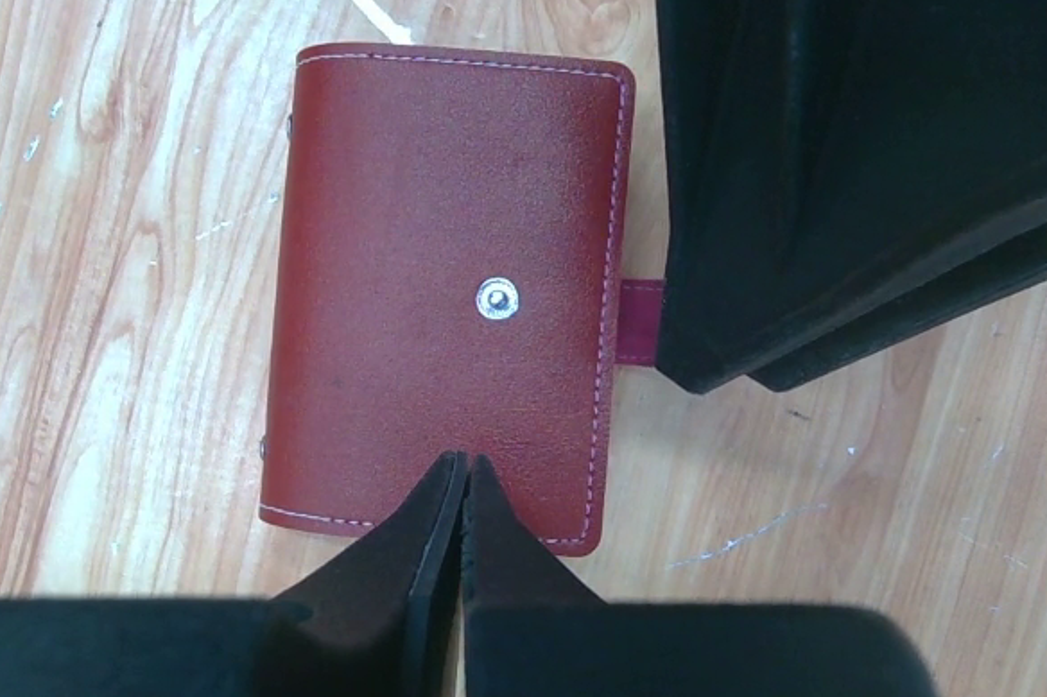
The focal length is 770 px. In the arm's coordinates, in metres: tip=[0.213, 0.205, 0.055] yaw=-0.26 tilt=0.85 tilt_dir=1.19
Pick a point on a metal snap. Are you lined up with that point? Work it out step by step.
Metal snap: at (497, 296)
Going straight down, the gripper lands at: (447, 447)
Error right in the picture ~ 0.008 m
Error up in the picture ~ 0.034 m
Picture right, in the arm's axes = (cos(yaw), sin(yaw)) = (cos(-0.26), sin(-0.26)) = (0.966, -0.257)
Picture up, in the arm's axes = (-sin(yaw), cos(yaw)) = (0.257, 0.966)
Move = error right * picture right + error up * picture up = 0.008 * (0.966, -0.257) + 0.034 * (0.257, 0.966) = (0.016, 0.031) m
Goal = tip + move = (0.213, 0.205) + (0.016, 0.031) = (0.229, 0.236) m
Length of the move = sqrt(0.016**2 + 0.031**2) = 0.035 m
Lined up (within 0.02 m)? 0.035 >= 0.02, so no
